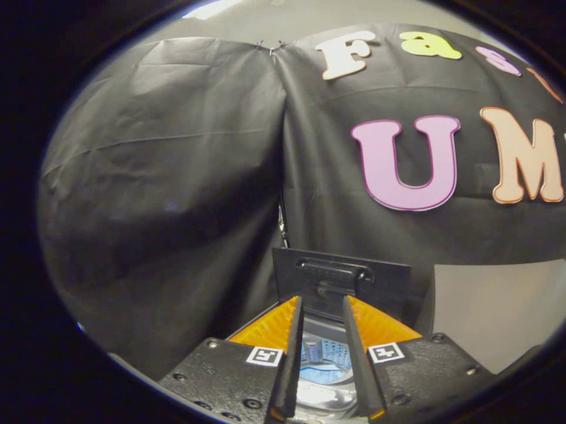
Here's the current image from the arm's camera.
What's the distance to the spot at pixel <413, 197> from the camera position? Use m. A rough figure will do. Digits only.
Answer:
0.42
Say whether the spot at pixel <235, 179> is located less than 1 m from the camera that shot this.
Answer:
yes
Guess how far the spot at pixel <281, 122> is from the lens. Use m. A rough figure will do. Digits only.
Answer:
0.61
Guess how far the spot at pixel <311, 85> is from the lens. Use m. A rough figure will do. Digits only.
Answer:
0.56
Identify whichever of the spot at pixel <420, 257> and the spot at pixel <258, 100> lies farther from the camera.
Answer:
spot at pixel <258, 100>
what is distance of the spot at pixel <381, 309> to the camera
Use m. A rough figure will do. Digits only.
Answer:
0.32
